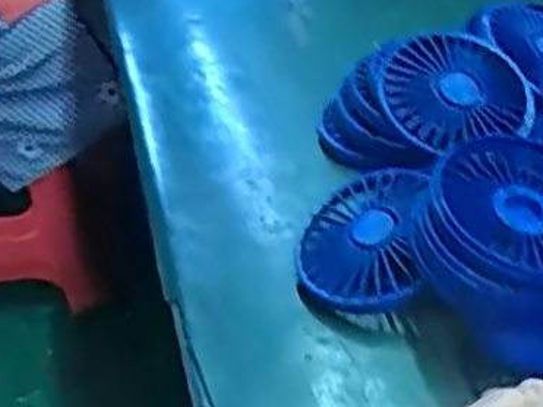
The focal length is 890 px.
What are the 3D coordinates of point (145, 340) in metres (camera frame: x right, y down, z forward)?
(-0.182, 0.198, 1.302)

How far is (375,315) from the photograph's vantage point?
428 millimetres

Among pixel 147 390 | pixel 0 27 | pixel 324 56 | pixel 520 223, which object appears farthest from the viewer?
pixel 147 390

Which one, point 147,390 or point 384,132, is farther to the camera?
point 147,390

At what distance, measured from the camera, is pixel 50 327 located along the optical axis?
1324 mm

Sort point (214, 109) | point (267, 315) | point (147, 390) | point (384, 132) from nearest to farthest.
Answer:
1. point (267, 315)
2. point (384, 132)
3. point (214, 109)
4. point (147, 390)

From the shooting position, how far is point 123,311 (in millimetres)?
1319

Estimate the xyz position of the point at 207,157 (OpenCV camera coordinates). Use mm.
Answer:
(-39, -28, 544)

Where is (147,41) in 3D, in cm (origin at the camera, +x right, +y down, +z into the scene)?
(-9.2, -11.9, 66.0)

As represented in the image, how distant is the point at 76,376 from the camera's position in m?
1.289

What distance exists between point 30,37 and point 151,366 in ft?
1.601

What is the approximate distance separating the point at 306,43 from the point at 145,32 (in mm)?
123

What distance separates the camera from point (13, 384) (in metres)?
1.314

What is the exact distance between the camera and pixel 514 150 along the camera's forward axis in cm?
42.5

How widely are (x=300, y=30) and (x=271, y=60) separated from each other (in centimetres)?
6.1

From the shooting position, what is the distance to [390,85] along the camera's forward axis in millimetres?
490

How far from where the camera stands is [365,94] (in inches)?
22.08

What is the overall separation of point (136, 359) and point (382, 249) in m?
0.914

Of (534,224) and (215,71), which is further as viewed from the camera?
(215,71)

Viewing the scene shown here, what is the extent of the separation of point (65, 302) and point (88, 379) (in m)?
0.123

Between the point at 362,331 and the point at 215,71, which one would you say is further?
the point at 215,71

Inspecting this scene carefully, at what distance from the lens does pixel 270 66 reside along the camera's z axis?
2.077 ft

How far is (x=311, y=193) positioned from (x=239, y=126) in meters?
0.075
